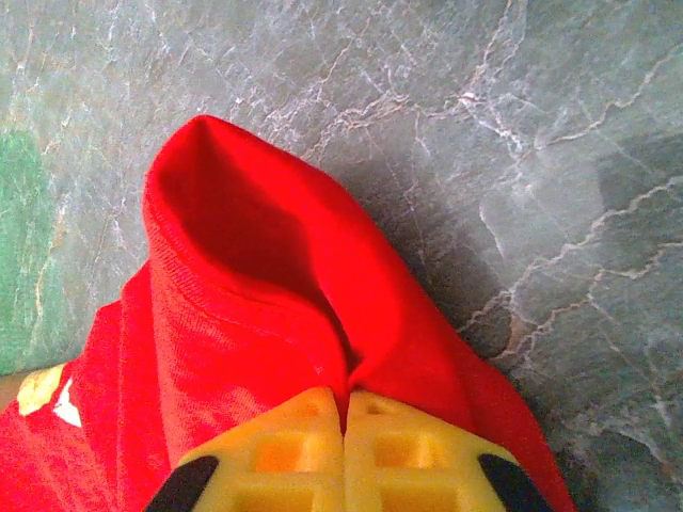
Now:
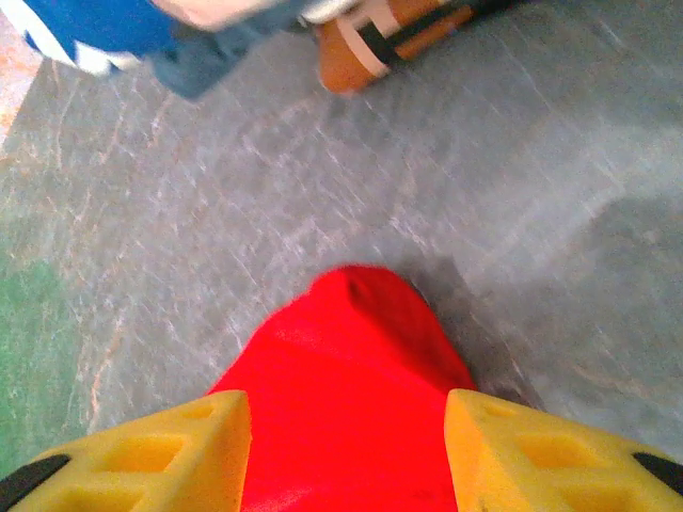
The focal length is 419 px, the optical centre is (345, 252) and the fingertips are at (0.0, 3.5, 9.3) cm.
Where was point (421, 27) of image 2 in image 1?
out of view
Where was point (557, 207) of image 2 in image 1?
out of view
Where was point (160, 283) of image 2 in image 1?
[107, 165]
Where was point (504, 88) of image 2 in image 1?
out of view
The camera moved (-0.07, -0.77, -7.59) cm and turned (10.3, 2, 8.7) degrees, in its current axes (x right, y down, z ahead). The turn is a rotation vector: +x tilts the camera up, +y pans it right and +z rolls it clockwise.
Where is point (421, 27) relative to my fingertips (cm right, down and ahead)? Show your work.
Match in image 1: out of view, so can't triangulate
Depth by eye ≈ 13.4 cm
Right of the camera = (x − centre x) × depth / focal length = (421 − 345) × 13.4 / 419 = 2.4 cm
Down from the camera = (y − centre y) × depth / focal length = (27 − 252) × 13.4 / 419 = -7.2 cm
Offset = (right, down, depth) − fingertips = (2.4, -7.2, 13.4) − (0.0, 3.5, 9.3) = (2.4, -10.7, 4.1) cm
If I closed now, would that point be between the fingertips? no
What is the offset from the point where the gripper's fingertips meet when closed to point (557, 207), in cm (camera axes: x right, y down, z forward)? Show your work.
Match in image 1: out of view, so can't triangulate
Depth by eye ≈ 13.8 cm
Right of the camera = (x − centre x) × depth / focal length = (557 − 345) × 13.8 / 419 = 7.0 cm
Down from the camera = (y − centre y) × depth / focal length = (207 − 252) × 13.8 / 419 = -1.5 cm
Offset = (right, down, depth) − fingertips = (7.0, -1.5, 13.8) − (0.0, 3.5, 9.3) = (7.0, -5.0, 4.5) cm
If I closed now, would that point be between the fingertips? no
